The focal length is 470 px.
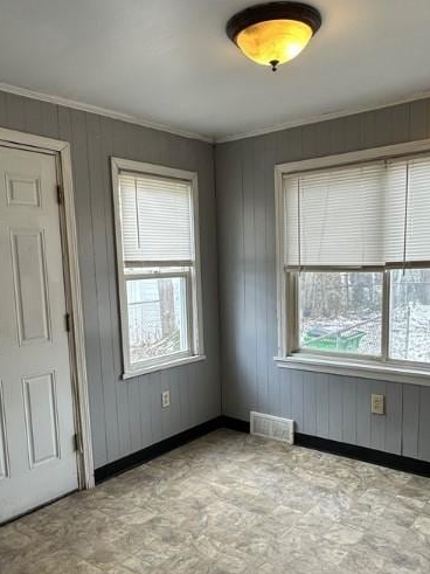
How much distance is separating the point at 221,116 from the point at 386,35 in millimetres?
1358

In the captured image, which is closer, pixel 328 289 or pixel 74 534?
pixel 74 534

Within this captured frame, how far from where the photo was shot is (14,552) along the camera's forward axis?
7.63ft

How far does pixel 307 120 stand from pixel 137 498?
2.81m

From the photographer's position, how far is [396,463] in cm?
319

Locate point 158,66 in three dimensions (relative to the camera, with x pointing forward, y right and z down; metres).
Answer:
(2.50, -0.29, -1.10)

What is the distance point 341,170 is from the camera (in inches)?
133

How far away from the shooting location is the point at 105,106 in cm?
311

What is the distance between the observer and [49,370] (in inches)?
112

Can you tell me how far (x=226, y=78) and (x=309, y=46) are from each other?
1.79ft

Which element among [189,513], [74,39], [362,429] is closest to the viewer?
[74,39]

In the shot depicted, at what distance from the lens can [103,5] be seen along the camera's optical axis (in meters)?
1.89

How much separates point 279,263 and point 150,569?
90.3 inches

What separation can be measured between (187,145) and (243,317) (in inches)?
56.2

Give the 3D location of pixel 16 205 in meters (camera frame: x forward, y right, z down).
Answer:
(2.71, -1.12, -0.45)

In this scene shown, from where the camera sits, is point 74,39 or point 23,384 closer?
point 74,39

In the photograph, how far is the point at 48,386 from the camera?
2.83 meters

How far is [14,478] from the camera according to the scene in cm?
265

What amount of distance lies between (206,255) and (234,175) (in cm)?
67

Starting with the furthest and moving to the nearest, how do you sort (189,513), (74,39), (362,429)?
(362,429) > (189,513) > (74,39)

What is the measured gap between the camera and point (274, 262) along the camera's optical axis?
3.72 m

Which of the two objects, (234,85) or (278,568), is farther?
(234,85)

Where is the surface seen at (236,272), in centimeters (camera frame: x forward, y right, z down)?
(396, 18, -10)
